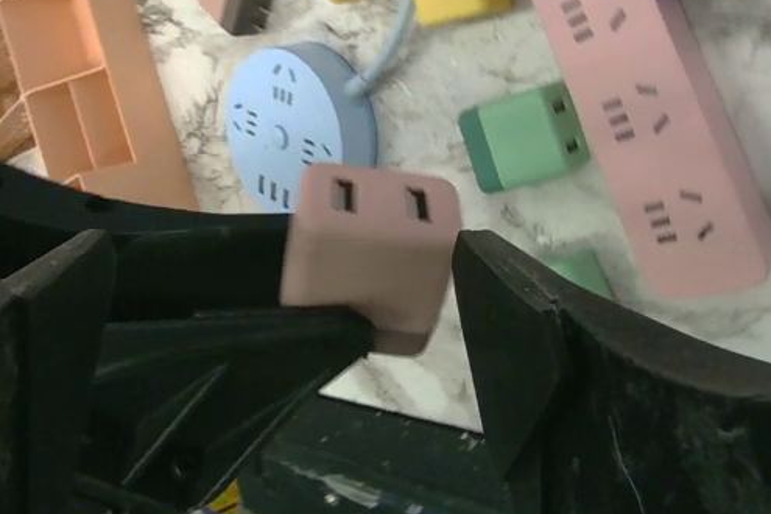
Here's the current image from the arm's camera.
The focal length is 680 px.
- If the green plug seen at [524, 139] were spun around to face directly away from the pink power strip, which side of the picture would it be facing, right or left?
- Left
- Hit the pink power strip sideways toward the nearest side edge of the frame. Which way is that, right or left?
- Right
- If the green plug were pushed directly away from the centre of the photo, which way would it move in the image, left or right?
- Right
